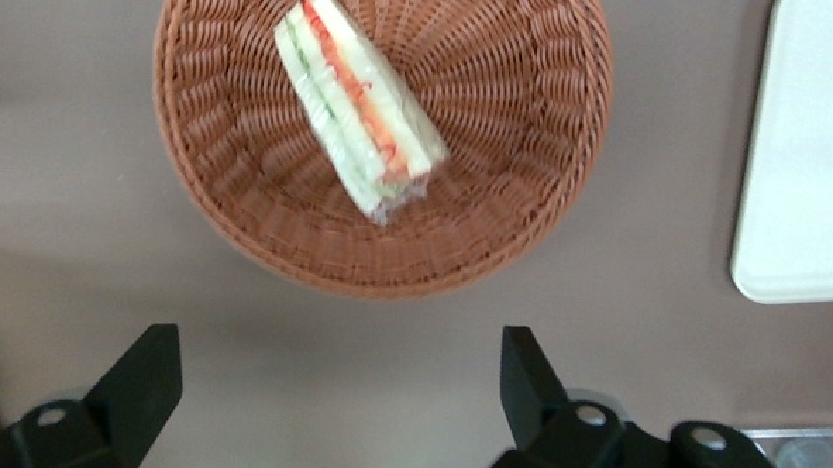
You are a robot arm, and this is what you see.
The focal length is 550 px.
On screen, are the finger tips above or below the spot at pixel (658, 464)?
Above.
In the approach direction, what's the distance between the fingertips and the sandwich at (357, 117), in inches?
Around 6.0 in.
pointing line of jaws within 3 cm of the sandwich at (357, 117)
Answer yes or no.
No.
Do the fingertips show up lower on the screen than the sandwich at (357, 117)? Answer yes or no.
Yes.
